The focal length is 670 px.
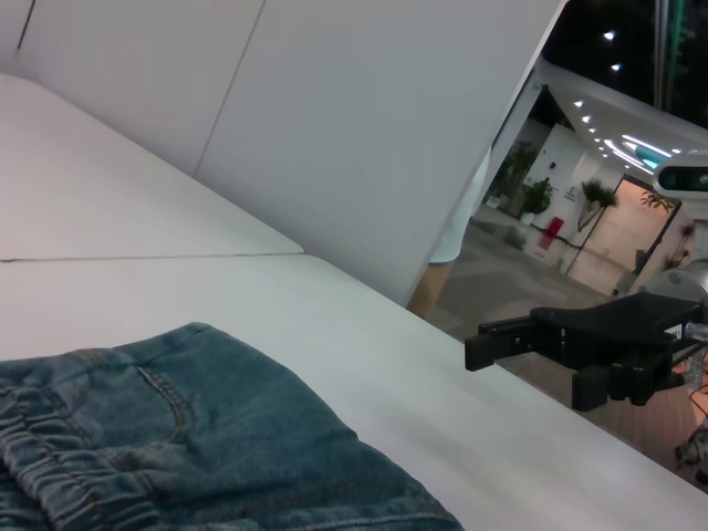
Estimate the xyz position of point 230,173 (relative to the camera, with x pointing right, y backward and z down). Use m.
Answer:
(-0.172, -1.001, -0.145)

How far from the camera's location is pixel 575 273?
503.1cm

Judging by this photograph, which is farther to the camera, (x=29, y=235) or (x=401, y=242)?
(x=401, y=242)

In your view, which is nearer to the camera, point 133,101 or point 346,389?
point 346,389

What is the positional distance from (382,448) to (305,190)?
0.543 m

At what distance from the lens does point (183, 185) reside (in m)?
0.927

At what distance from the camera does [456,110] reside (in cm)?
87.4

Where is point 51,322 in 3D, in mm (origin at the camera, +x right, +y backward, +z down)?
(-189, -436, 33)

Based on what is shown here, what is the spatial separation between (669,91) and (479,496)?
5210 millimetres

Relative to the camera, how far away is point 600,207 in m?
4.907

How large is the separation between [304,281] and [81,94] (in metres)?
0.583

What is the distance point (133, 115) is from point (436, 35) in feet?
1.609

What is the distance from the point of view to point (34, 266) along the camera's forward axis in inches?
19.67

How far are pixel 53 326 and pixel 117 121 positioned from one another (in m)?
0.719

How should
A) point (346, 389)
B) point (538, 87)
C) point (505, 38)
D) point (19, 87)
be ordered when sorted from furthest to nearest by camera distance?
point (538, 87), point (19, 87), point (505, 38), point (346, 389)

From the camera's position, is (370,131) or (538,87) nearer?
(370,131)

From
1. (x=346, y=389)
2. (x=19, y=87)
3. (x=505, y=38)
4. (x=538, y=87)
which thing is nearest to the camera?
(x=346, y=389)

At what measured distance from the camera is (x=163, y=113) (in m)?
1.041

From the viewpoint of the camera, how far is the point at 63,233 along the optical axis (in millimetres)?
580

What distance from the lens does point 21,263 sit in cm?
49.4

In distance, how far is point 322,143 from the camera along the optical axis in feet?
3.091

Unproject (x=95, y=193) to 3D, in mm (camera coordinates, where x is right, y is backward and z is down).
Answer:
(-268, -725, -83)

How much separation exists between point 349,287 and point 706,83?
4.980 metres
